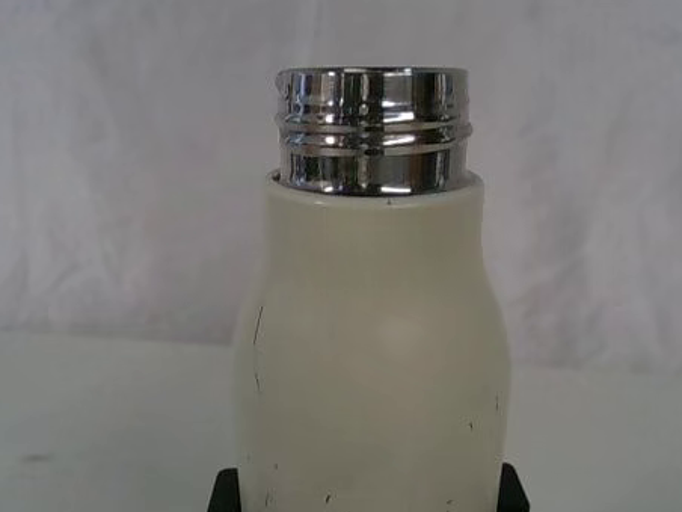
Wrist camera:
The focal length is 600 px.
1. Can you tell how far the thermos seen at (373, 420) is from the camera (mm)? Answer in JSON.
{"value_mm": 121}
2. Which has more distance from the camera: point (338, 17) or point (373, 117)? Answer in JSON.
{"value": "point (338, 17)"}
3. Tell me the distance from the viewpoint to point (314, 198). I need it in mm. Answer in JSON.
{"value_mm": 117}
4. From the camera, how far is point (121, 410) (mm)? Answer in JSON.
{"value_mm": 406}
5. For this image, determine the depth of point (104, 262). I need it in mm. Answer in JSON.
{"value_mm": 563}
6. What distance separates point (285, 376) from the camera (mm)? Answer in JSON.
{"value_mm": 125}
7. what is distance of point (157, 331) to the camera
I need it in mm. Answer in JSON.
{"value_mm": 576}
